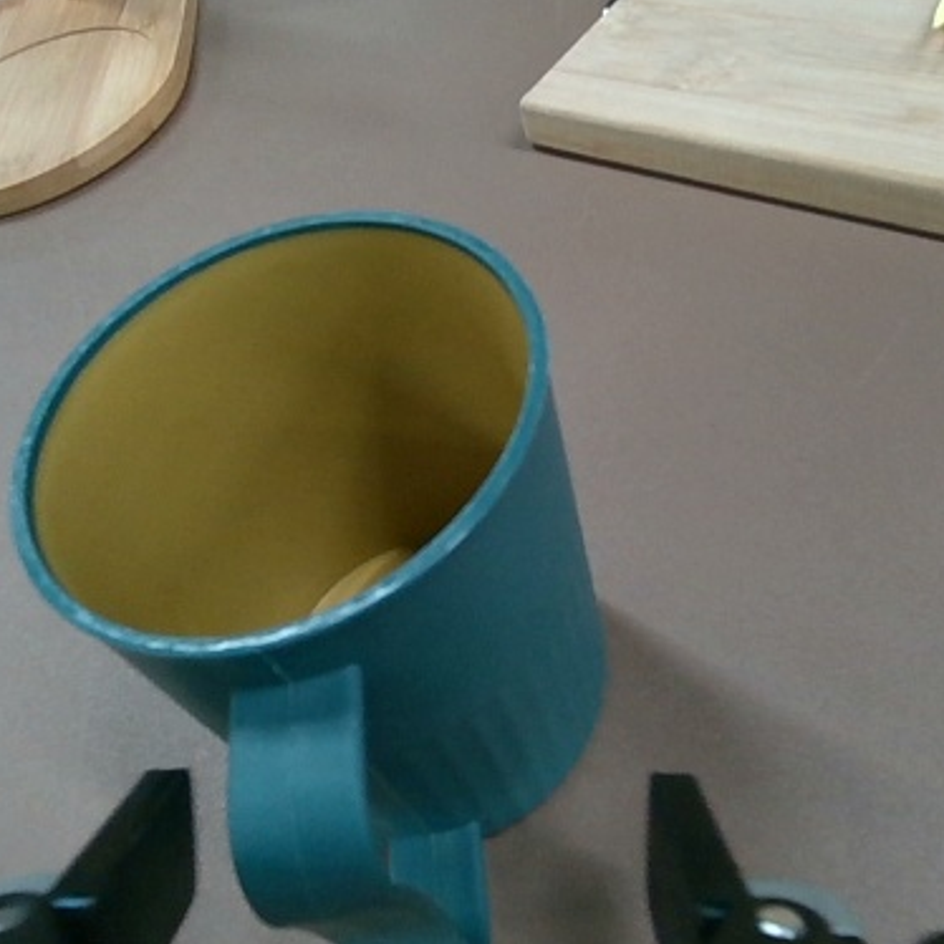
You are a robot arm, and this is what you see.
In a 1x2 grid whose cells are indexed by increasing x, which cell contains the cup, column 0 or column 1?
column 0

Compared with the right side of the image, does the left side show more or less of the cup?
more

